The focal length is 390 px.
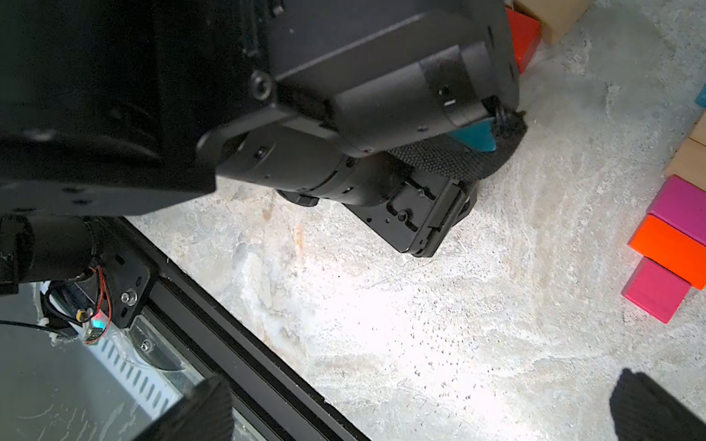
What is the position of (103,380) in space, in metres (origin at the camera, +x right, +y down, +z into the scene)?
(-0.253, 0.154, 0.464)

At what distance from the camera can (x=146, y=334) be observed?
43.9 centimetres

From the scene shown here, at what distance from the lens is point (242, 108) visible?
0.381 feet

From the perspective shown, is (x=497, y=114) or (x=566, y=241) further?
(x=566, y=241)

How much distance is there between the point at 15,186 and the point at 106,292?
399mm

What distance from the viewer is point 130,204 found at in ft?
0.407

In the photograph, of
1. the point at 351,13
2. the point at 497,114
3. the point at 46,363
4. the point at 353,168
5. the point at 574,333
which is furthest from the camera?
the point at 46,363

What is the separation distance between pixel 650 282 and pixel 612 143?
9.7 centimetres

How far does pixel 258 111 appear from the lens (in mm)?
114

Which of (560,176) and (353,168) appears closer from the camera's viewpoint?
(353,168)

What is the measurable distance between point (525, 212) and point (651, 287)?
3.83 inches

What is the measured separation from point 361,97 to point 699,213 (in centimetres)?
25.2

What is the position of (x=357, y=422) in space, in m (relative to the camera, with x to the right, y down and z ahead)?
(0.007, 0.155, 0.335)

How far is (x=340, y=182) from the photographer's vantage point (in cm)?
20.5

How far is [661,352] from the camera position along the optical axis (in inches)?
9.62

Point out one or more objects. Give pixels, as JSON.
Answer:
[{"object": "red block", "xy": [522, 35]}]

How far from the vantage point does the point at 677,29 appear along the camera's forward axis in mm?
249

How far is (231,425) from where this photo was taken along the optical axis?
11.0 cm
